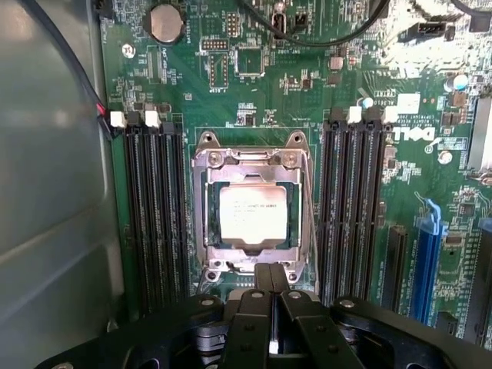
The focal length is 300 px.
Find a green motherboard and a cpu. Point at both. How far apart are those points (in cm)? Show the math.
Green motherboard: pixel (261, 84), depth ≈ 18.3 cm
Cpu: pixel (252, 213), depth ≈ 19.1 cm
Gap across the image ≈ 7.9 cm
Depth gap = 19.1 − 18.3 = 0.8 cm
Total distance = √(gap across the image² + depth gap²) = √(7.9² + 0.8²) = 7.9 cm
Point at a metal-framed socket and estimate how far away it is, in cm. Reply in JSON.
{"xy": [203, 231], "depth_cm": 20.3}
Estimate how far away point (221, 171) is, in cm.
18.8
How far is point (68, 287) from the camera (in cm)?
15.7
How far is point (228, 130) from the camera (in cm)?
18.9
